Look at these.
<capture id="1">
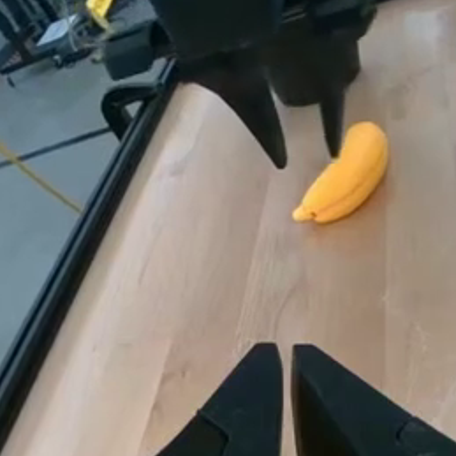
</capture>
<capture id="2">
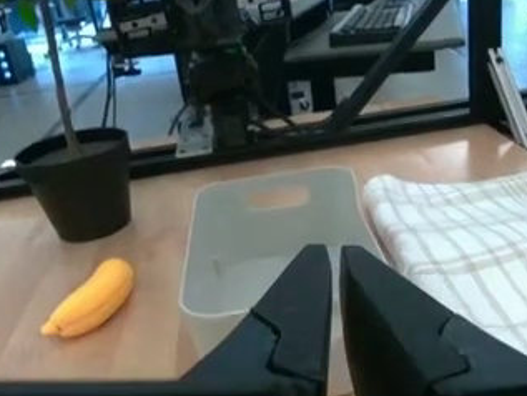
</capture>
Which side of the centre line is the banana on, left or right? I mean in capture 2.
Left.
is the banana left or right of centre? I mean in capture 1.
Right.
